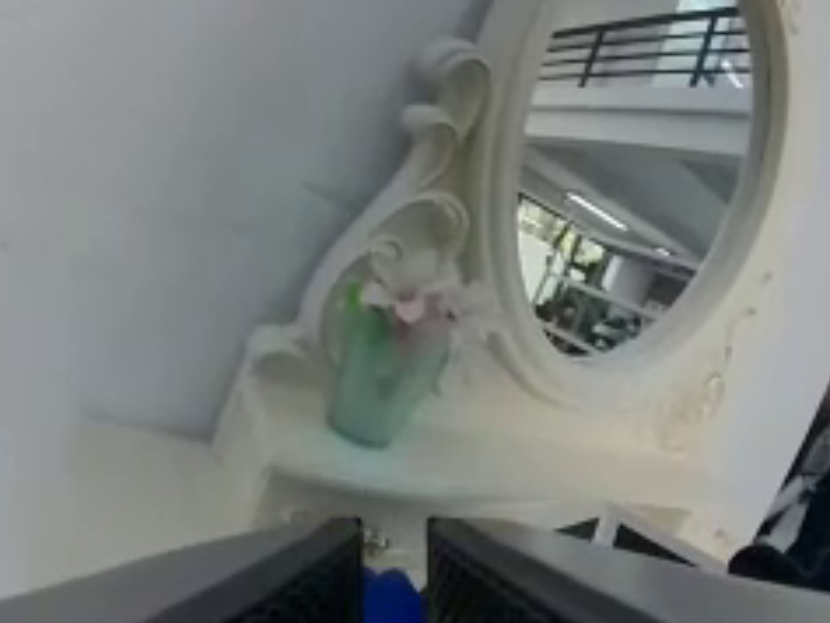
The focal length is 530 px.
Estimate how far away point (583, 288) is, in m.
0.60
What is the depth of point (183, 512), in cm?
35.0
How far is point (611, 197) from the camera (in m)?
0.59
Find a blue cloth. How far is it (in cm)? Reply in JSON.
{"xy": [393, 617], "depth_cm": 27.3}
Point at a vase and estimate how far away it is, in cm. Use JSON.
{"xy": [393, 362], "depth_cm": 37.6}
